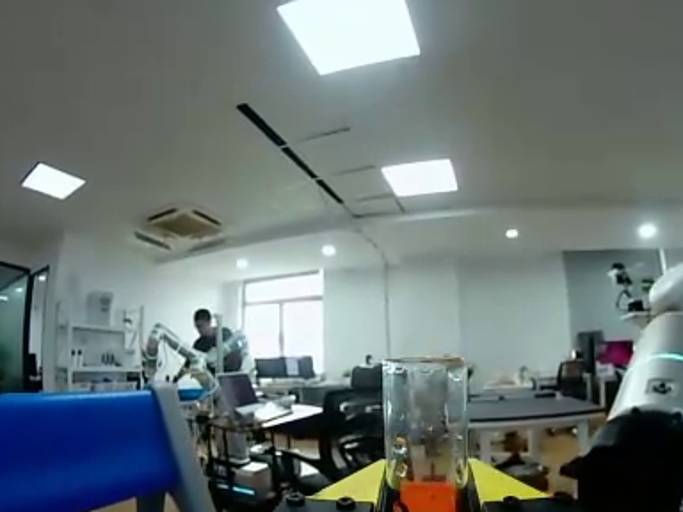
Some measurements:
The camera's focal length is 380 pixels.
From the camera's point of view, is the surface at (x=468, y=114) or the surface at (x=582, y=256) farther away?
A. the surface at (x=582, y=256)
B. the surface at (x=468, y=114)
A
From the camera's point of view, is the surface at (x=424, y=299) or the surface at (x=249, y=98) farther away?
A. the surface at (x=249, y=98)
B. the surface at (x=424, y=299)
B
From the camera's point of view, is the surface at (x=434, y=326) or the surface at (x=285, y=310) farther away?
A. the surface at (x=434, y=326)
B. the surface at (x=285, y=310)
B
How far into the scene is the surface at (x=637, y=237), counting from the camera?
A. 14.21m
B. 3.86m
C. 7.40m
B
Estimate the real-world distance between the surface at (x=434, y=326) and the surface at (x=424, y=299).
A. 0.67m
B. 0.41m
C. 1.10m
B
